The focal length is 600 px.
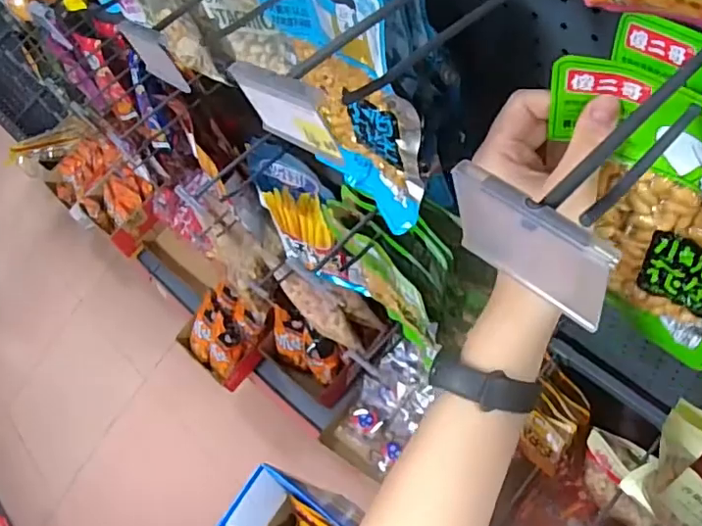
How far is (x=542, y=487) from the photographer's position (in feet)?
3.35

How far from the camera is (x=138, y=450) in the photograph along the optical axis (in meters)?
1.57

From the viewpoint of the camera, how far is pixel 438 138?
44.8 centimetres

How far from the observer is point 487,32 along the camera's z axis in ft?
1.51

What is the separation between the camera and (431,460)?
284 millimetres
